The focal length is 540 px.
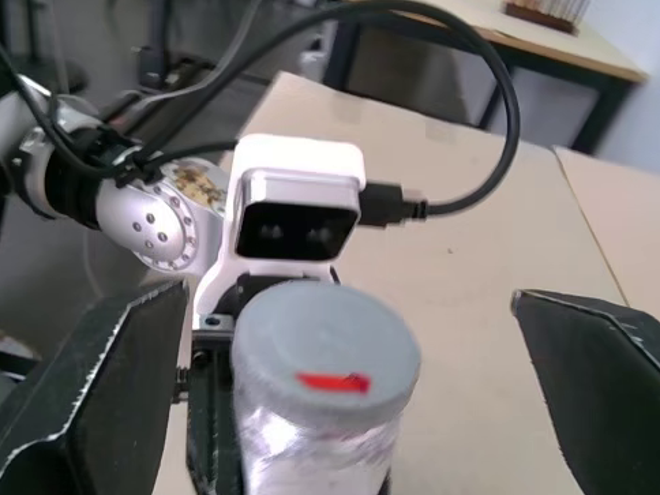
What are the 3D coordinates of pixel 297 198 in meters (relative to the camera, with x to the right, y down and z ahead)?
(-0.011, -0.016, 0.175)

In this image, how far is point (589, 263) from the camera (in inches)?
20.77

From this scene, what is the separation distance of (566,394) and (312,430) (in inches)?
2.10

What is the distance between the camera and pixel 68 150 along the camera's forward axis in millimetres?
286

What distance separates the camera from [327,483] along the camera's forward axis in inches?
4.99

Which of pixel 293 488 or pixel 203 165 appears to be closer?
pixel 293 488

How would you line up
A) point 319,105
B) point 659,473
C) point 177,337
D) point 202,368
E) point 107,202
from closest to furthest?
point 659,473 < point 177,337 < point 202,368 < point 107,202 < point 319,105

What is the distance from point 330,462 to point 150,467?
2.08 inches

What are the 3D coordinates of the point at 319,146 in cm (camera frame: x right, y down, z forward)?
(-0.4, -3.6, 18.8)

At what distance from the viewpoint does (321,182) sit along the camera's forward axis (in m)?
0.181

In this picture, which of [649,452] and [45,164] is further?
[45,164]

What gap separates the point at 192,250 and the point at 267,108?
1.312ft

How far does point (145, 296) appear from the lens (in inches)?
3.30

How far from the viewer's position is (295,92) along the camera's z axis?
28.09 inches

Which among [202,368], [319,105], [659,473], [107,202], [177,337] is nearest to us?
[659,473]

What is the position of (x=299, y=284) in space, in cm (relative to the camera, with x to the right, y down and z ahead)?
(-0.8, 1.0, 14.8)

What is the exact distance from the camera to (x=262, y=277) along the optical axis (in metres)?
0.204

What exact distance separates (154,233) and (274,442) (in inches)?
7.59

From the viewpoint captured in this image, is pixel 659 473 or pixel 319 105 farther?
pixel 319 105

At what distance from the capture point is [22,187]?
0.304 meters

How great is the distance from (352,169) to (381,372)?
8.4cm

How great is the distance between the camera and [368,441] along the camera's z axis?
0.401 feet

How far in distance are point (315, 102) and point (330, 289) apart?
585 mm
